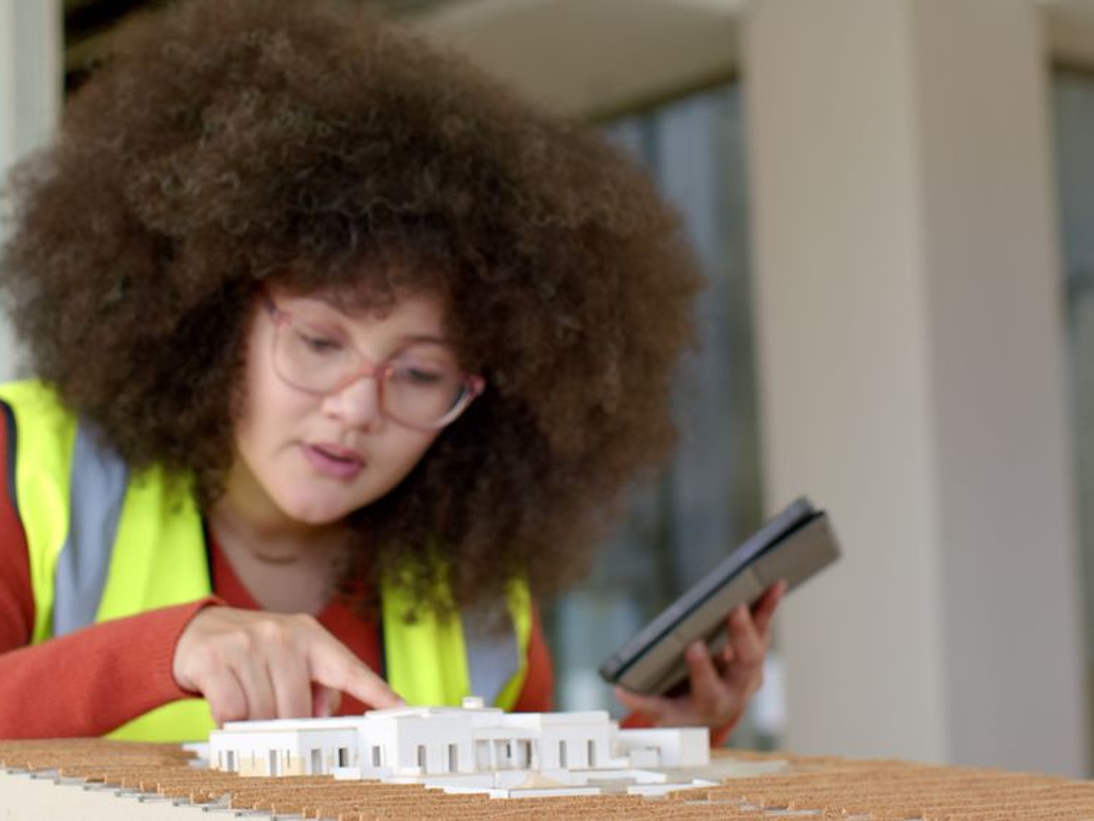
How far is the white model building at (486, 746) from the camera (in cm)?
149.6
